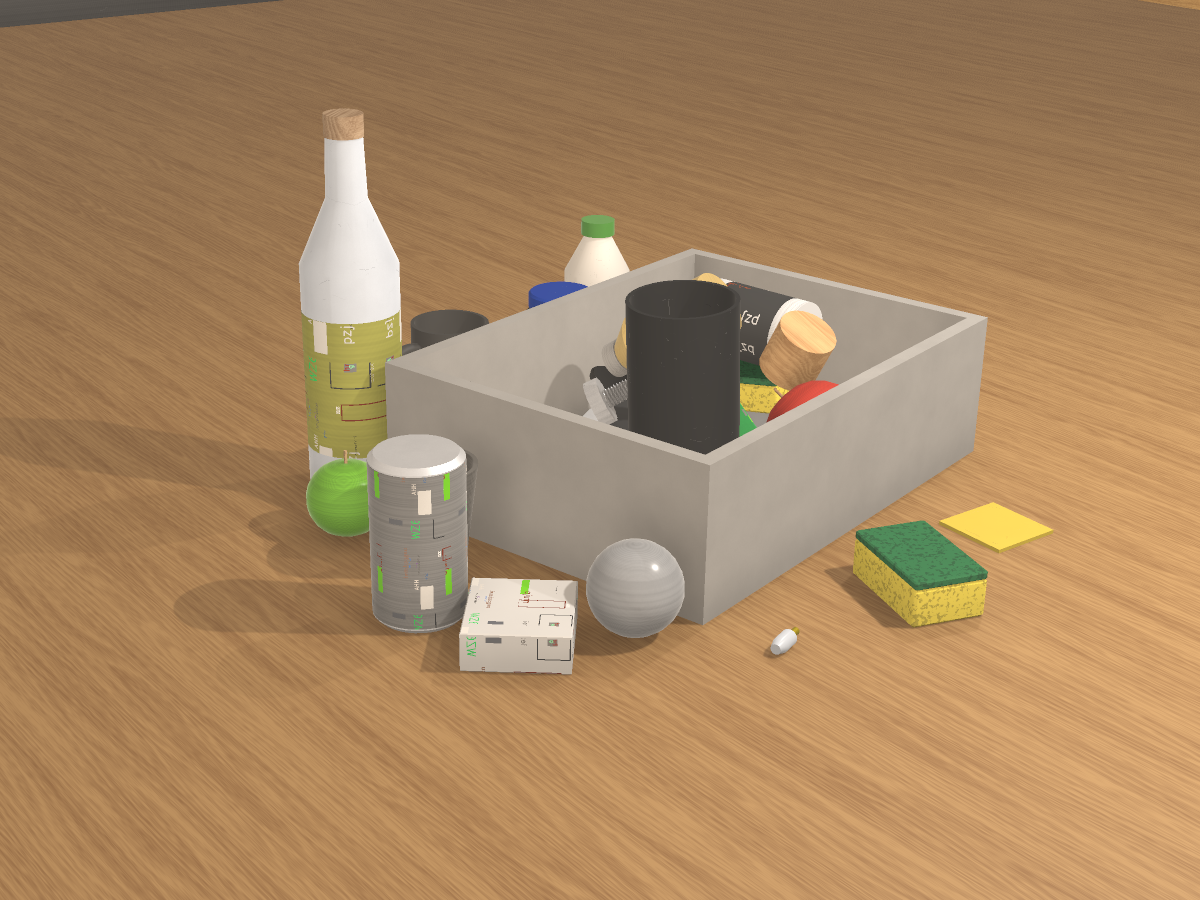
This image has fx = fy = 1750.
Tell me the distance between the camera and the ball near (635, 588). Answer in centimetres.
115
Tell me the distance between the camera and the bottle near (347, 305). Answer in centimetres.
131
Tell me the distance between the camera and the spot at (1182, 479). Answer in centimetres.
145
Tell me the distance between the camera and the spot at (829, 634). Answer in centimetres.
120
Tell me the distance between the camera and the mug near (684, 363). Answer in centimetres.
125
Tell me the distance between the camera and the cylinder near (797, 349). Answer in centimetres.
136
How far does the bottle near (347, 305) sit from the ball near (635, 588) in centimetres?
33
